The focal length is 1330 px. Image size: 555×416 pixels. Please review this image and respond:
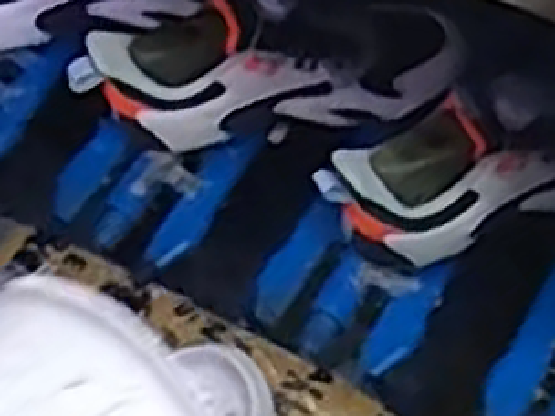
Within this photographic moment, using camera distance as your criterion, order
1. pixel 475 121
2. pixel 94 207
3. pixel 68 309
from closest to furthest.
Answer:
pixel 68 309
pixel 475 121
pixel 94 207

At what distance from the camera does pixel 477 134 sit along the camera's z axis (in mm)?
672

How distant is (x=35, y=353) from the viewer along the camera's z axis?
33.5 cm

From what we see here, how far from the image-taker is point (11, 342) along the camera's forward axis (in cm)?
33.2

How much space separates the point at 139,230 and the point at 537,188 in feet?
0.75

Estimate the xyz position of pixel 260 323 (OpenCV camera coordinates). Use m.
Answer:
(-0.010, 0.065, 0.745)

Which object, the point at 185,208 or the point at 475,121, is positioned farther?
the point at 185,208

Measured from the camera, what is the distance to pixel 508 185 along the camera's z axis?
2.260 ft

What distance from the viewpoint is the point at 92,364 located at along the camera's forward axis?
13.44 inches

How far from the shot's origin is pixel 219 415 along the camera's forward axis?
653mm

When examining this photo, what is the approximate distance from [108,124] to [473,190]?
22.9 centimetres

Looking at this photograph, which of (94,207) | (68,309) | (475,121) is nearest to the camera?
(68,309)

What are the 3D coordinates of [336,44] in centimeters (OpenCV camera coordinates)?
(3.3, -9.1, 74.4)

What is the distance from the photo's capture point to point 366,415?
0.67 meters

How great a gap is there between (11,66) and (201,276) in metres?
0.22

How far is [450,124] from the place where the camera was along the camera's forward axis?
2.239 ft

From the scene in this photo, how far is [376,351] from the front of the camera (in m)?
0.72

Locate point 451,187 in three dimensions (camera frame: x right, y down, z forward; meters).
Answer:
(0.089, -0.011, 0.682)

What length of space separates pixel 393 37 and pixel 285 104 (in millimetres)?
78

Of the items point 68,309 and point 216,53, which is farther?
point 216,53

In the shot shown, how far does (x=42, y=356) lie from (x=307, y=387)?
35.2cm

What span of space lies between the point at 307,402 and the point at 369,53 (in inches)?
8.18
